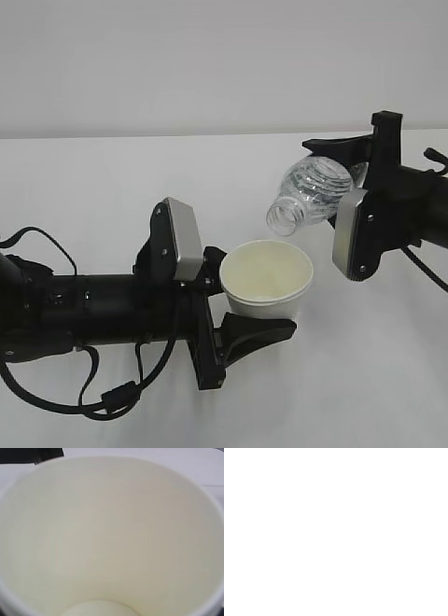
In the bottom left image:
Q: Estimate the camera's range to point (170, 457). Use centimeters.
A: 49.7 centimeters
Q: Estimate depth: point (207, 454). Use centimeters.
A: 50.8 centimeters
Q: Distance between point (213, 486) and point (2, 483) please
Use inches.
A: 12.9 inches
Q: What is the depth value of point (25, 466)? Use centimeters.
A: 45.7 centimeters
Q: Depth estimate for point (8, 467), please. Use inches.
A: 18.0 inches
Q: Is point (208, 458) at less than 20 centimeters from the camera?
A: no
